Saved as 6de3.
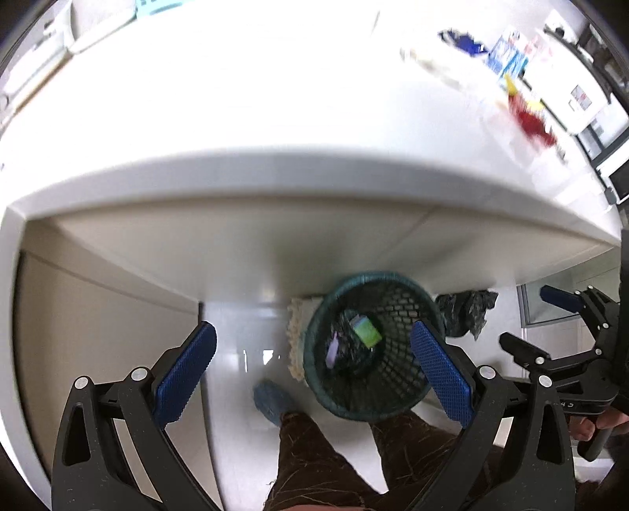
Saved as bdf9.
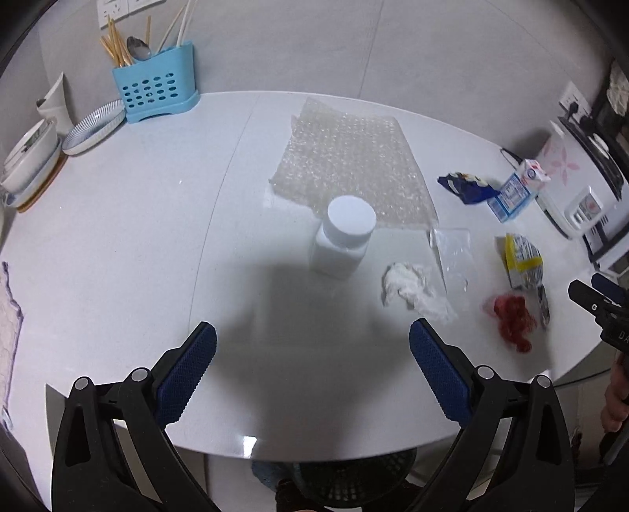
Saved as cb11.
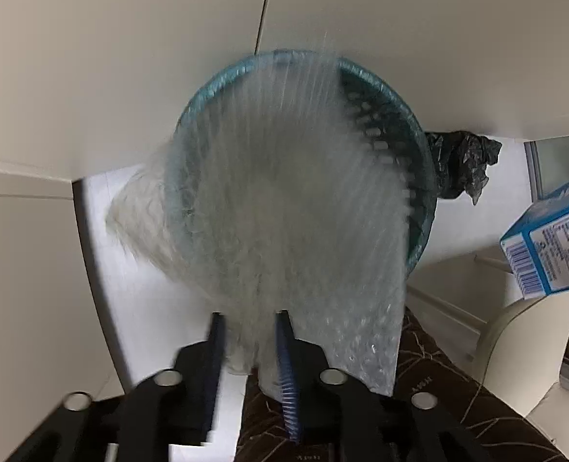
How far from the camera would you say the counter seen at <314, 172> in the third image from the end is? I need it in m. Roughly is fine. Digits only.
0.13

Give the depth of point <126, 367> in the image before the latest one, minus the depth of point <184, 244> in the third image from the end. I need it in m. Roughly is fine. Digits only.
-0.11

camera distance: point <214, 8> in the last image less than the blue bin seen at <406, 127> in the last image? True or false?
true

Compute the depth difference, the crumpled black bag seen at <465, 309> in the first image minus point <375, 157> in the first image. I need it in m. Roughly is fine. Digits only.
0.74

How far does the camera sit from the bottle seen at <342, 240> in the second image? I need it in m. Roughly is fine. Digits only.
0.17

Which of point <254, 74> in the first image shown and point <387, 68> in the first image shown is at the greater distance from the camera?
point <387, 68> in the first image shown

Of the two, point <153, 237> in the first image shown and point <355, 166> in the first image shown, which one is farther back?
point <153, 237> in the first image shown

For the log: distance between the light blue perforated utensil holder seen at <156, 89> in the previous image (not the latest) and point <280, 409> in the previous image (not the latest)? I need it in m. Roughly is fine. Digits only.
0.50

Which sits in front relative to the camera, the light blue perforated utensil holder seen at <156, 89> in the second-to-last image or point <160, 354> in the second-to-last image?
point <160, 354> in the second-to-last image

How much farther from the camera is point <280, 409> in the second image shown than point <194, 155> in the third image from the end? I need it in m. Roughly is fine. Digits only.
0.06

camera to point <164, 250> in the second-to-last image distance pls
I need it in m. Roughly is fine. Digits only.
0.21

